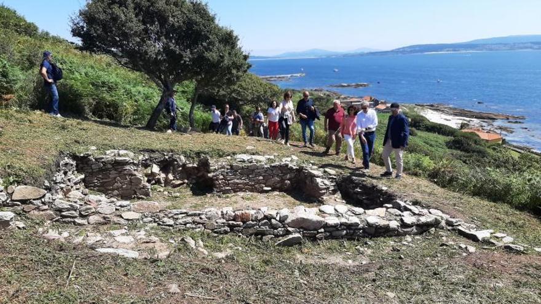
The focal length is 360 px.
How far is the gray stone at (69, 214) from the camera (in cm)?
746.9
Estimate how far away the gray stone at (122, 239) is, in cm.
683.2
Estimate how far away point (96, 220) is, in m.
7.500
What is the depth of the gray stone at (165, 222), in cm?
776.6
